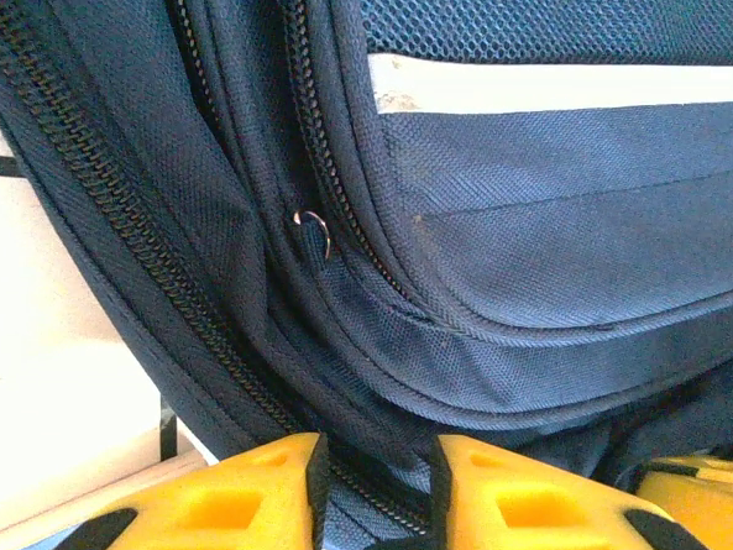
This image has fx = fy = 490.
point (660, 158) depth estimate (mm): 124
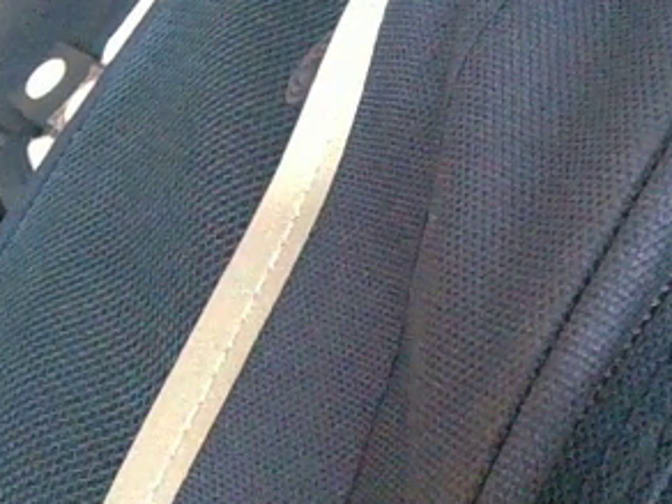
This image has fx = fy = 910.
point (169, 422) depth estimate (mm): 131
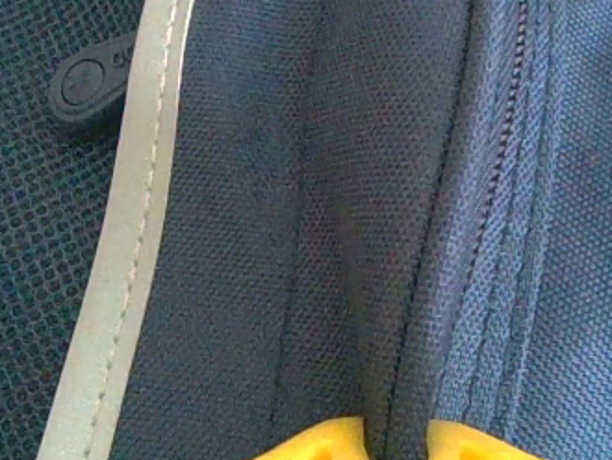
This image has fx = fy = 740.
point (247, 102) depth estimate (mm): 119
